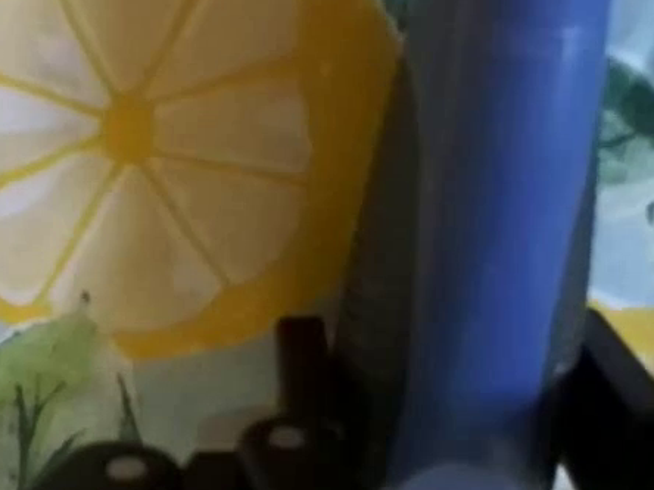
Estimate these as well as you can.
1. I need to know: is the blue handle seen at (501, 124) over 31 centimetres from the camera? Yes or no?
no
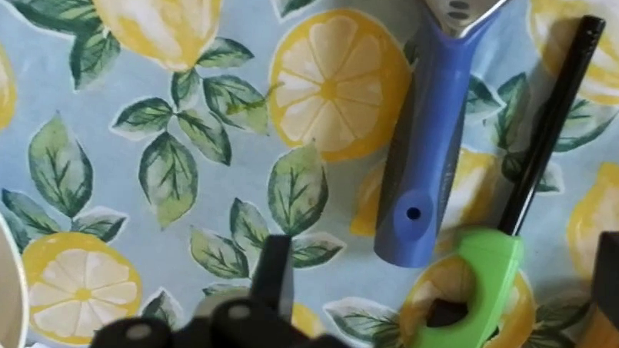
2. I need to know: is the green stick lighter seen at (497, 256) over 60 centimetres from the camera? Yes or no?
no
